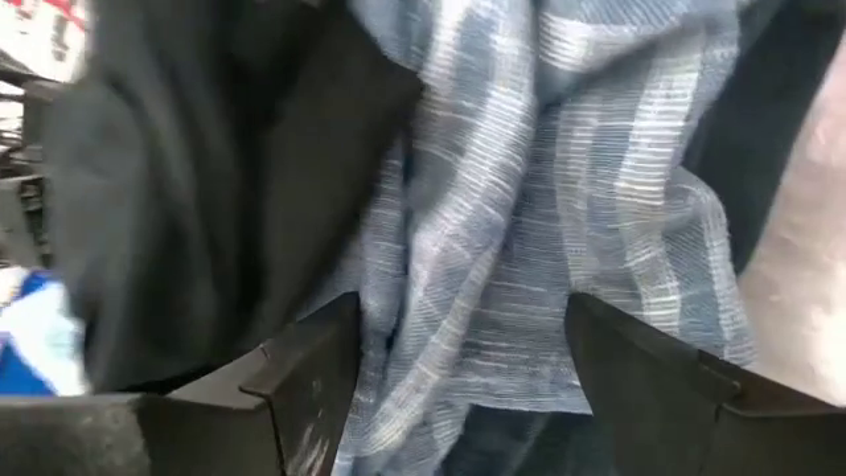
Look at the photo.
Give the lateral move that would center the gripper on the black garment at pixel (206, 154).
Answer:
Approximately 2.3 inches to the left.
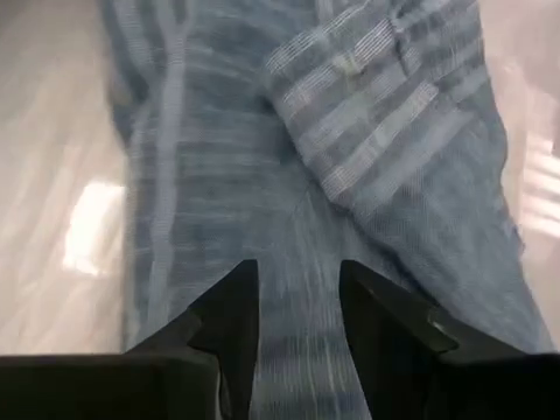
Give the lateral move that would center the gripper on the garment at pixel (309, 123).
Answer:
Approximately 0.4 inches to the right.
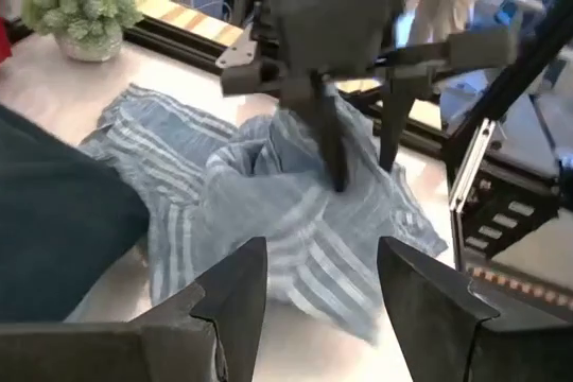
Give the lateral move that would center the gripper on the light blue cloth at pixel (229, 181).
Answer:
Approximately 2.2 inches to the left.
